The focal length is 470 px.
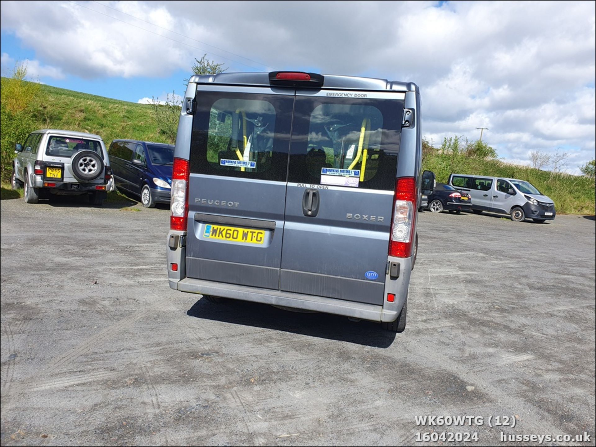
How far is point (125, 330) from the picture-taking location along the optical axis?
4199 millimetres

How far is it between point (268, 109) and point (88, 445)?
2.94 metres

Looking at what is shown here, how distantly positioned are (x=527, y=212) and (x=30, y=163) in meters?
18.3

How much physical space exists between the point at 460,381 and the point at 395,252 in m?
1.14

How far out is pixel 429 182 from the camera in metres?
5.89

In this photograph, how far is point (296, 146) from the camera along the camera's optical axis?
4.20 metres

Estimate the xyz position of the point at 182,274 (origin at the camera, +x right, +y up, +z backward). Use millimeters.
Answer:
(-1097, -483, -4504)

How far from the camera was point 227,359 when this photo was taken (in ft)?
12.5

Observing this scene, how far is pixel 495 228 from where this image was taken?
16.4 metres

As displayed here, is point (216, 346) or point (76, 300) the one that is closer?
point (216, 346)

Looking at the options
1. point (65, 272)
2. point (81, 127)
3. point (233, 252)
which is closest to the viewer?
point (233, 252)

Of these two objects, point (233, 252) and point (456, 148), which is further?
point (456, 148)

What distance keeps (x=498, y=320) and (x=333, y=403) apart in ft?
10.3

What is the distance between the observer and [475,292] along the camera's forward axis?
6859 millimetres

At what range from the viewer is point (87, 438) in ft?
8.39

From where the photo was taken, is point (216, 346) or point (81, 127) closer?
point (216, 346)

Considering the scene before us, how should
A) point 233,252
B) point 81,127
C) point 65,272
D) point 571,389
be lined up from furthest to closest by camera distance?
point 81,127 → point 65,272 → point 233,252 → point 571,389

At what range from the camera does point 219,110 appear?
173 inches

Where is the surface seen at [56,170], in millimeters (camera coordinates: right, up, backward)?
(-5777, 1276, -11352)

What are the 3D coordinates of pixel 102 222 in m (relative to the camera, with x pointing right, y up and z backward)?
(-4.24, 0.03, -10.30)

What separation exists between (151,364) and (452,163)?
94.8ft

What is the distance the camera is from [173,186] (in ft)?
14.7

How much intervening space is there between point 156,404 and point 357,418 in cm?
128
